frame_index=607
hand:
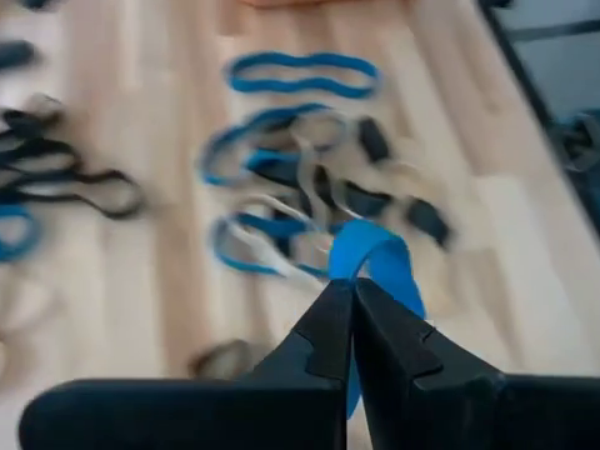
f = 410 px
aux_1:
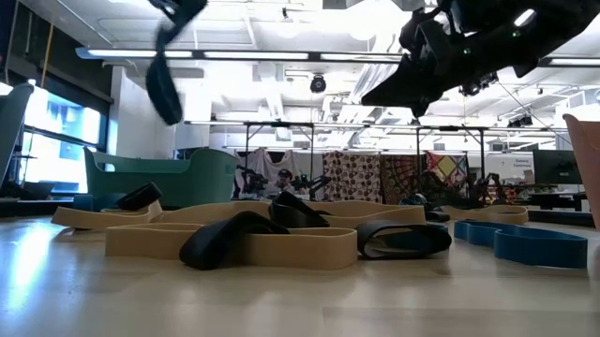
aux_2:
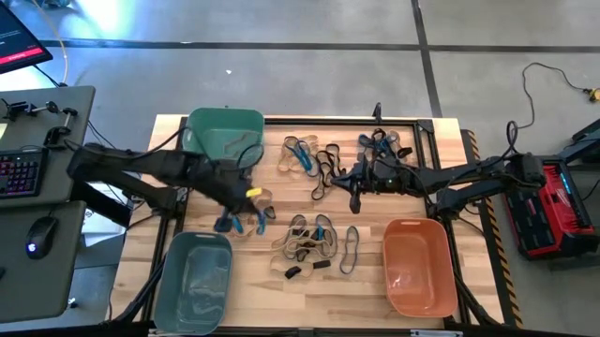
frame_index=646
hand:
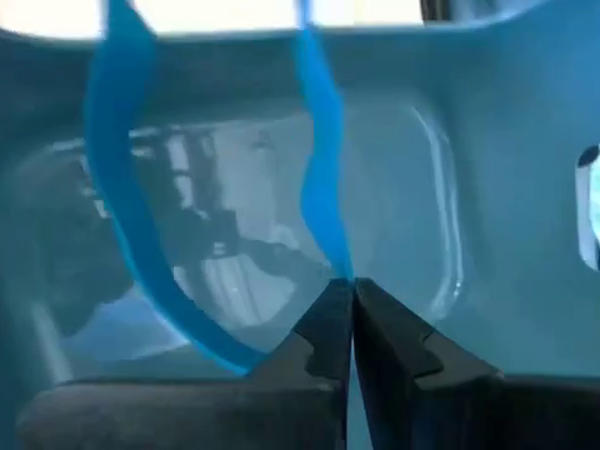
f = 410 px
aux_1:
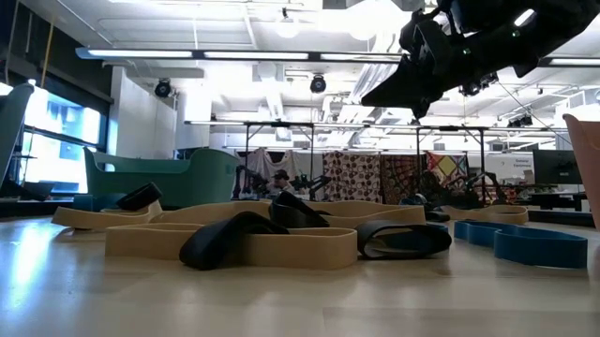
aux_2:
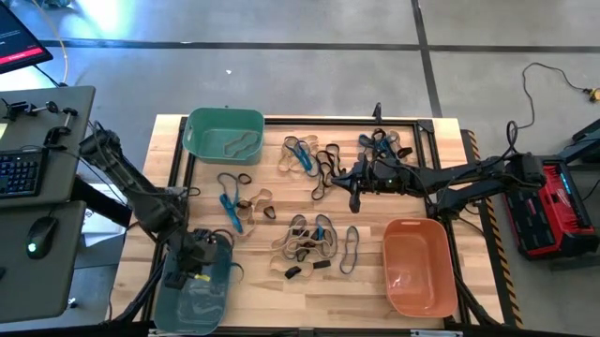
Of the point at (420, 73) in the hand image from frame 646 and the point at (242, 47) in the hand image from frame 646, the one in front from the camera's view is the point at (242, 47) in the hand image from frame 646.
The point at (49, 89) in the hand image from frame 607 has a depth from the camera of 16.4 inches.
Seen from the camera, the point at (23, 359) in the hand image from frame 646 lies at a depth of 7.1 inches.
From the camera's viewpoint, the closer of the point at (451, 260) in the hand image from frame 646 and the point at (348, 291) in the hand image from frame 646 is the point at (348, 291) in the hand image from frame 646.
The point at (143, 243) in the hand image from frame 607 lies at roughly 14.0 inches from the camera.
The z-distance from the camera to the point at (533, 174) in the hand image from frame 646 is 8.1 inches.
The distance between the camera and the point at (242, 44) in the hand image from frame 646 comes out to 5.4 inches.
